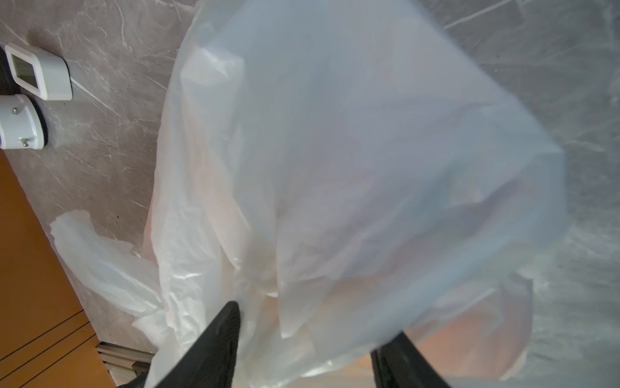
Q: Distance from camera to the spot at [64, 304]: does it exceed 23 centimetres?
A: Yes.
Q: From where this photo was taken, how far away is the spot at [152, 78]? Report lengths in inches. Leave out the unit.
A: 9.5
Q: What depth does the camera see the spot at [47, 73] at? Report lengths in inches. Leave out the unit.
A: 11.3
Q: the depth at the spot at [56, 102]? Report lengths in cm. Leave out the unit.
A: 34.3
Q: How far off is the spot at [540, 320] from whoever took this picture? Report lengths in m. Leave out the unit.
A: 0.146
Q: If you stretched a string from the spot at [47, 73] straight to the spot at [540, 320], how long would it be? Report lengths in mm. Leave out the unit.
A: 565
